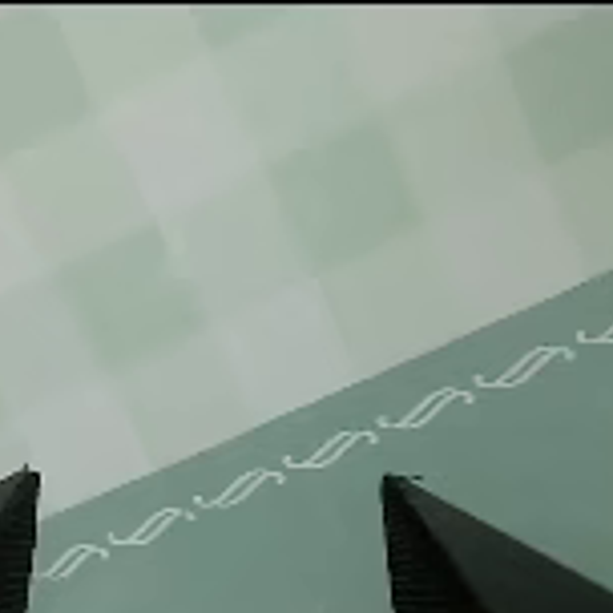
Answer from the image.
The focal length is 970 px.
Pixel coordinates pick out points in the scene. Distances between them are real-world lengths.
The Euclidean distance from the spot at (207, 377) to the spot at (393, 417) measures 2.5 inches.
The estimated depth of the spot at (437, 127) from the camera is 12.0 inches.
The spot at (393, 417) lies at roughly 12.9 inches from the camera.
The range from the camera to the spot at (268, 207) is 12.2 inches.
